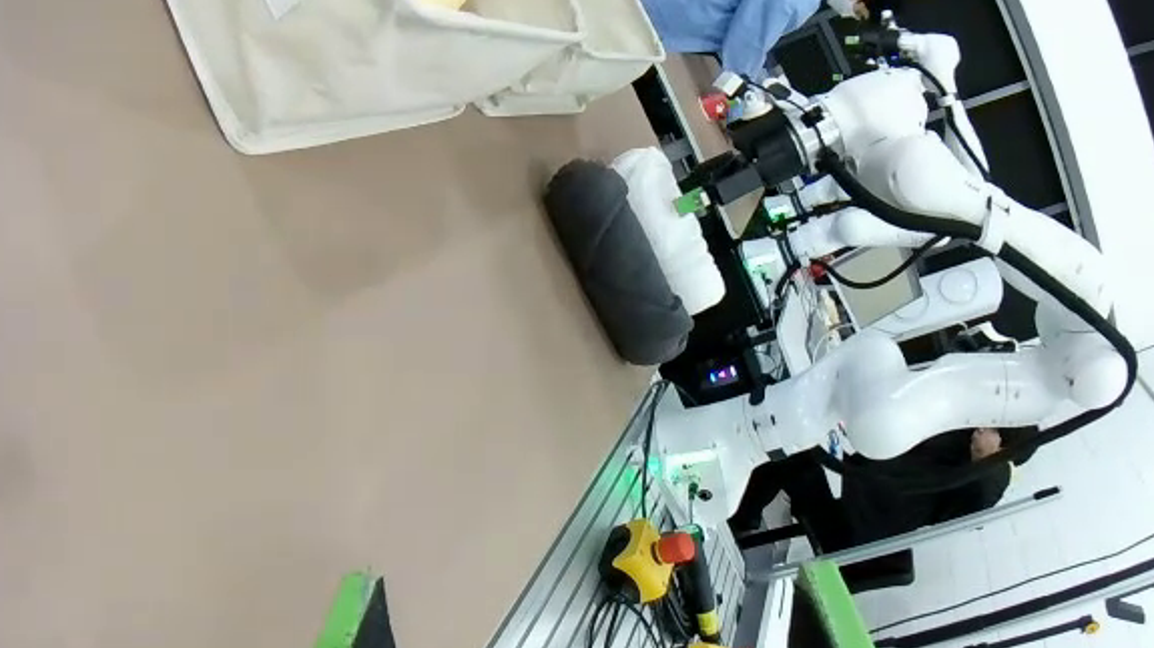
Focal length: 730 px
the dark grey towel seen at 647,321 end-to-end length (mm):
211
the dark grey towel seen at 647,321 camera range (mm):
693
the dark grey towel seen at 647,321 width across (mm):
74
